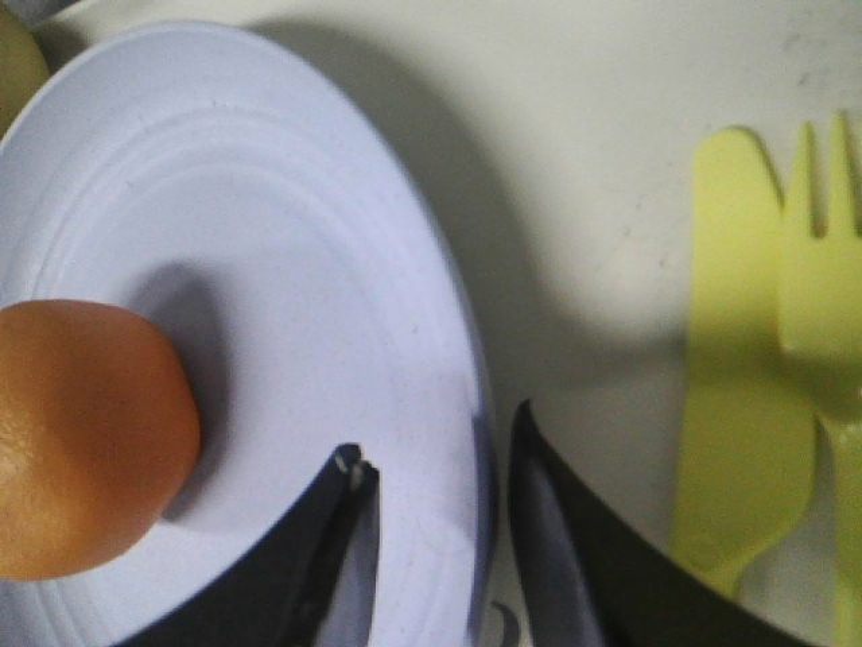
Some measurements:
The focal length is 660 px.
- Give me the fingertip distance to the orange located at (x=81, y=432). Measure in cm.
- approximately 9.1 cm
